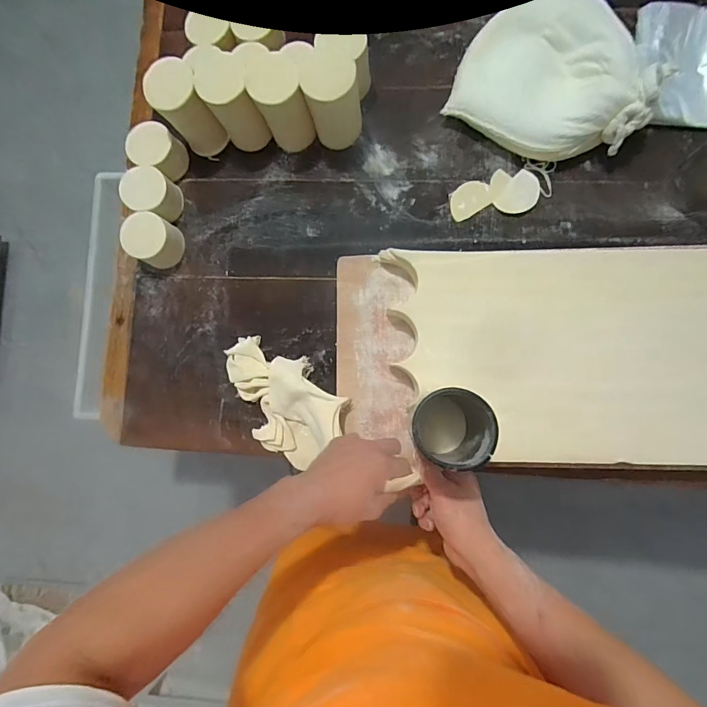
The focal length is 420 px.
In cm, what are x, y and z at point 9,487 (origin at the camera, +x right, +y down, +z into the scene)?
(-130.4, 50.7, 159.8)

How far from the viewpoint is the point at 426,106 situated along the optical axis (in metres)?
0.662

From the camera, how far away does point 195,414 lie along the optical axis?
644mm

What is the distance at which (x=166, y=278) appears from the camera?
2.207 ft

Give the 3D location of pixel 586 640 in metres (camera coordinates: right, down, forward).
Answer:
(0.203, 0.251, 0.368)

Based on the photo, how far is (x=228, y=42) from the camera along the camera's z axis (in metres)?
0.653

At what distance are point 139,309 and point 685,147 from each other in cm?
86.3

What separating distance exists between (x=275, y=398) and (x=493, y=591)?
357mm

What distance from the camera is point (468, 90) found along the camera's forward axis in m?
0.614

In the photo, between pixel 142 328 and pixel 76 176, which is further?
pixel 76 176

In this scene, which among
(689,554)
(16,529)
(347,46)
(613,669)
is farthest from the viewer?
(16,529)

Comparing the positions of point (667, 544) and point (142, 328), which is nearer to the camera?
point (142, 328)

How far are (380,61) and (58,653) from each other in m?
0.808

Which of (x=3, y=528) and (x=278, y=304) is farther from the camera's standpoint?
(x=3, y=528)

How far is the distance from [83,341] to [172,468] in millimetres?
722

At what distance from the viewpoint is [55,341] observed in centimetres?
167.4

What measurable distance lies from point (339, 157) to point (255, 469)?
3.743 ft

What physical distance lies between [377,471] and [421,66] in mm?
622

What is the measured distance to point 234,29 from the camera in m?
0.656

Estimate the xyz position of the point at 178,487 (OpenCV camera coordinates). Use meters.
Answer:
(-0.601, 0.460, 1.443)

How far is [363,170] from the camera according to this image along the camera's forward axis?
656 mm

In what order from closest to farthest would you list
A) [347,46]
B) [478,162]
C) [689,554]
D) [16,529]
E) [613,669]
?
[613,669], [347,46], [478,162], [689,554], [16,529]

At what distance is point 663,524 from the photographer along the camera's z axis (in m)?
1.290
